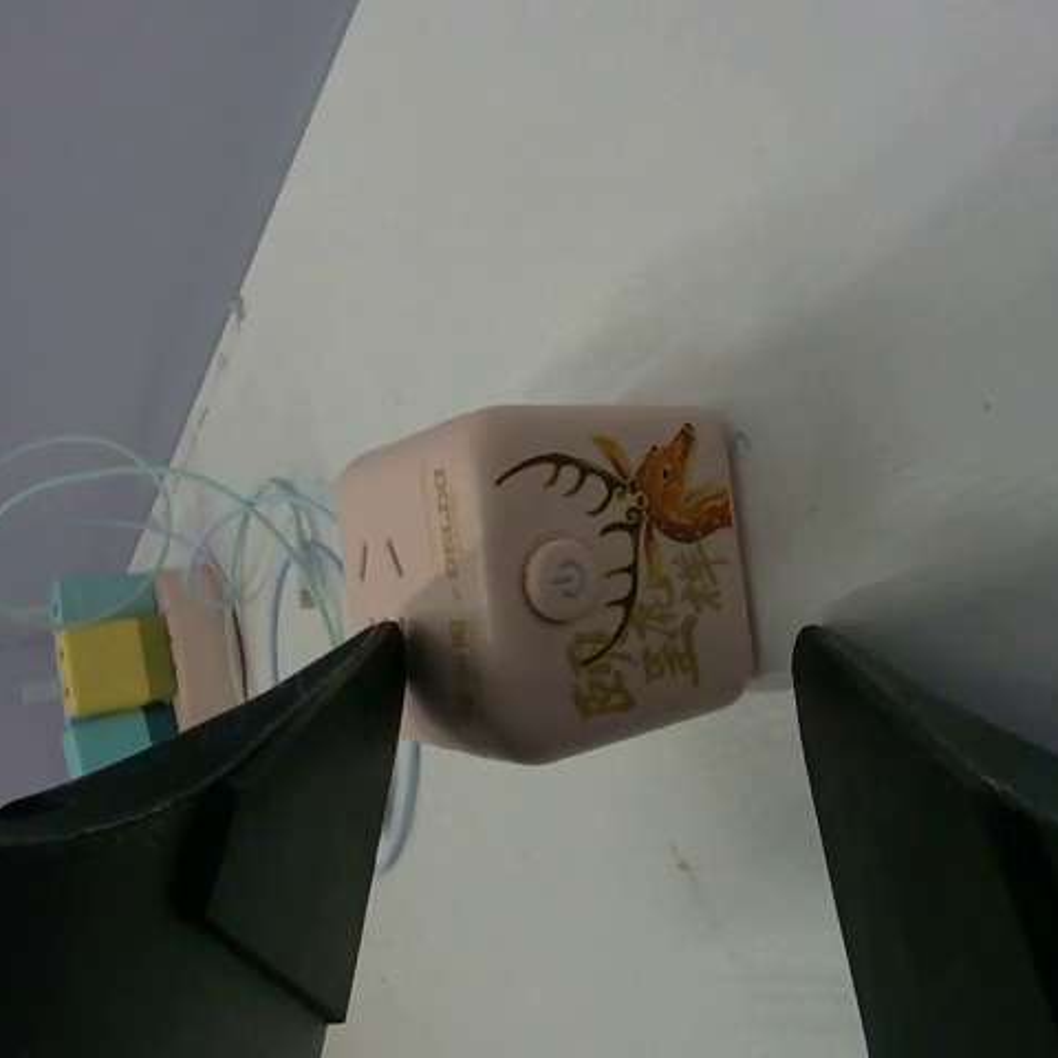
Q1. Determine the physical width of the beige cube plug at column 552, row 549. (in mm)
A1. about 71 mm

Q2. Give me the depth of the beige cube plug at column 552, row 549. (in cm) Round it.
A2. about 13 cm

